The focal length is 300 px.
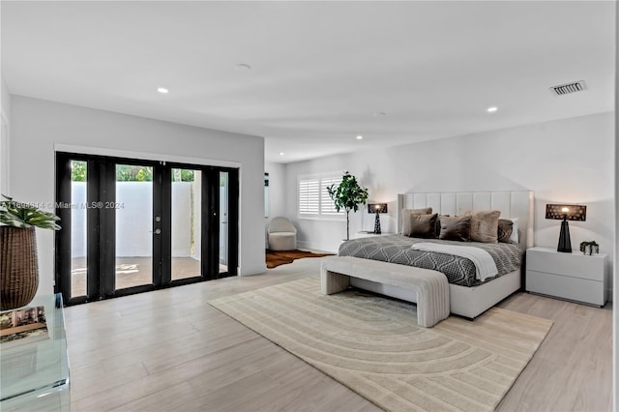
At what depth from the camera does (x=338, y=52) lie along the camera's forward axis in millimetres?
2590

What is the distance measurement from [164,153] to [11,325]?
3.38m

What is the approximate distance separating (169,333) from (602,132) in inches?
239

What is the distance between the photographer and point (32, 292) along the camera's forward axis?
1894 millimetres

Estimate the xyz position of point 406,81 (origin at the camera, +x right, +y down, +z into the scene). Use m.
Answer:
(1.02, -1.31, 3.21)

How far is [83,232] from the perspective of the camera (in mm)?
4102

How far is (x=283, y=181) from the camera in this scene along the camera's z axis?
9.41 meters

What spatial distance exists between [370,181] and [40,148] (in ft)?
19.2

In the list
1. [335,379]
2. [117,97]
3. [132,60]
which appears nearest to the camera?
[335,379]

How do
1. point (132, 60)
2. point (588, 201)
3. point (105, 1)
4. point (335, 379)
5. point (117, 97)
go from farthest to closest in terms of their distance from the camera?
point (588, 201)
point (117, 97)
point (132, 60)
point (335, 379)
point (105, 1)

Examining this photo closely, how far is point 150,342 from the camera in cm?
288

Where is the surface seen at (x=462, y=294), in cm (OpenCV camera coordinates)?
(171, 98, 339)

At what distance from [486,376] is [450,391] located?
0.39m

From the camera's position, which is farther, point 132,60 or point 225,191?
point 225,191

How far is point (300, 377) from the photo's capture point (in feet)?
7.63

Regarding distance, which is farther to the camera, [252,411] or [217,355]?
[217,355]

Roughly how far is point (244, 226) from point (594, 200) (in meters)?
5.40

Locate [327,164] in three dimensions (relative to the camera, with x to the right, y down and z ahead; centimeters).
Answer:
(48, -110, 814)

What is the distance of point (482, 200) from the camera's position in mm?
5289

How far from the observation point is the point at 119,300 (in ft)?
13.7

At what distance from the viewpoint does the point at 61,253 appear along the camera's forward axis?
12.8 ft

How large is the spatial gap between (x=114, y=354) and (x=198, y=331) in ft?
2.42

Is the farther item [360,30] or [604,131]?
[604,131]
